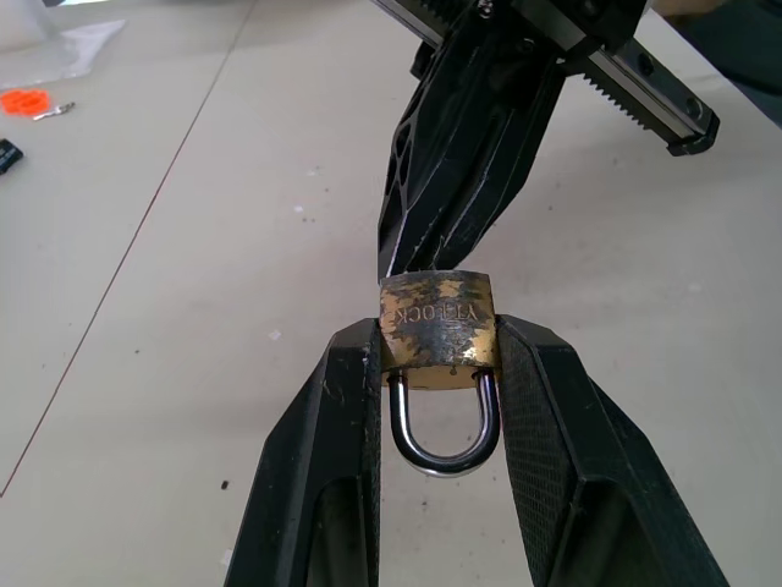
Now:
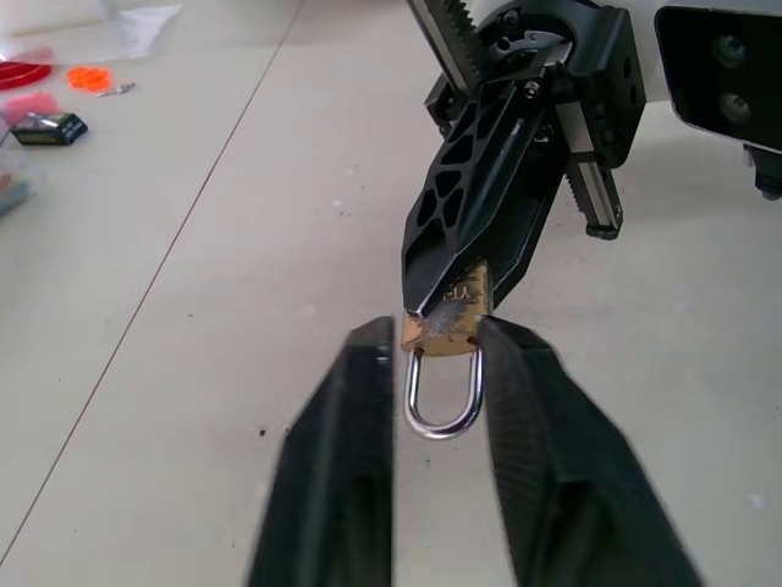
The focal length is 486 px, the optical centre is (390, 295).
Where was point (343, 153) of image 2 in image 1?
[303, 155]
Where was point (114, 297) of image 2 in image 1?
[50, 339]
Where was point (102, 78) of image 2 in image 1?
[39, 101]
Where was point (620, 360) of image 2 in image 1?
[635, 357]
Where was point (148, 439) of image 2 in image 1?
[88, 508]
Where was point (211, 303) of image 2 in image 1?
[161, 336]
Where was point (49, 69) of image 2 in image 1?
out of view
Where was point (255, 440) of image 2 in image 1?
[217, 494]
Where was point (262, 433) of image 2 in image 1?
[224, 485]
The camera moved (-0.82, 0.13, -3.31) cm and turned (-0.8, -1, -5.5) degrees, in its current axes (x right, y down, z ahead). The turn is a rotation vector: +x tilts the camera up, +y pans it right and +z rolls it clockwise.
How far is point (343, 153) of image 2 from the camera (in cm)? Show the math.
Match in image 1: (303, 155)
Lens distortion: small
Without the rotation = (303, 155) rotated by (0.8, 1, 5.5) degrees = (326, 141)
Parallax in x = 326 - 343 = -17 px
Pixels from centre = 326 - 390 = -64 px
Depth = (focal length * move right - pixels from centre * move ahead) / parallax = (486 * (-0.82) - (-64) * (-3.31)) / (-17) = (-398.52 - 211.84) / (-17) = -610.36 / (-17) = 35.9 cm
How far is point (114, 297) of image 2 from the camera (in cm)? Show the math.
Match in image 1: (50, 339)
Lens distortion: small
Without the rotation = (50, 339) rotated by (0.8, 1, 5.5) degrees = (60, 300)
Parallax in x = 60 - 114 = -54 px
Pixels from centre = 60 - 390 = -330 px
Depth = (focal length * move right - pixels from centre * move ahead) / parallax = (486 * (-0.82) - (-330) * (-3.31)) / (-54) = (-398.52 - 1092.3) / (-54) = -1490.82 / (-54) = 27.6 cm
